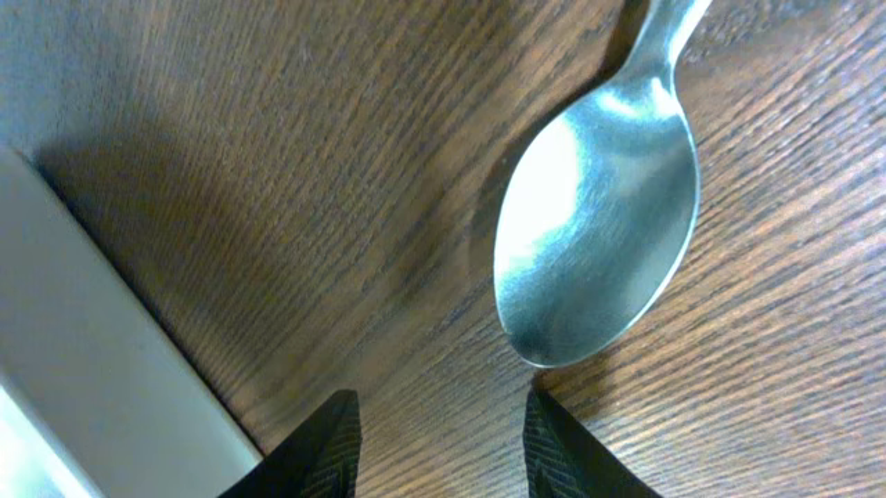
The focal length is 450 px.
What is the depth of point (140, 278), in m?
0.15
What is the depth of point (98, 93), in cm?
12.7
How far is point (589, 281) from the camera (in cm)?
7.7
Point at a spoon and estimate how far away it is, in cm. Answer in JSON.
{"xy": [604, 187], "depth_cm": 7.1}
